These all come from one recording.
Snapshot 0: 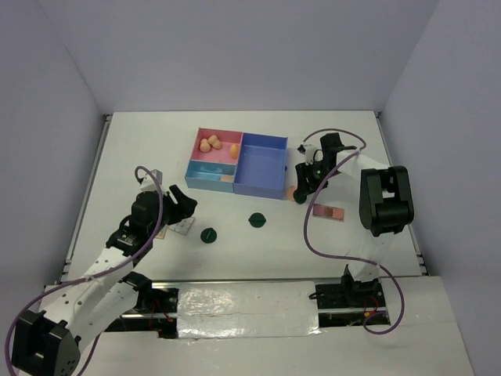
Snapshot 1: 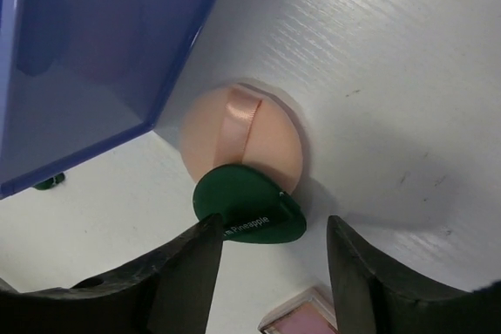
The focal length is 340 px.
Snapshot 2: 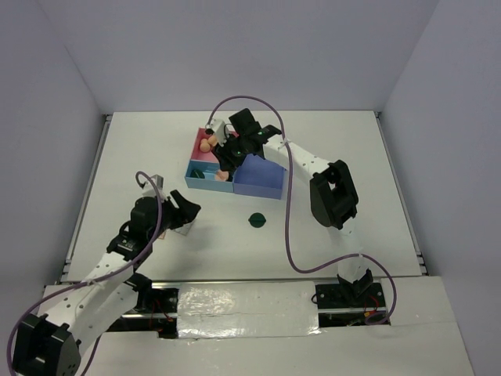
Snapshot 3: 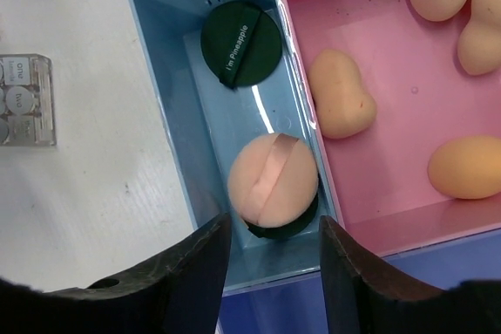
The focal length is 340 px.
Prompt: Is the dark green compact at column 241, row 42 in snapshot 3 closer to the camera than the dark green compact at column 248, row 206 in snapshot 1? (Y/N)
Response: N

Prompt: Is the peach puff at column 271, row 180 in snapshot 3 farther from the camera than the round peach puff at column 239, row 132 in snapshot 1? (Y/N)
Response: Y

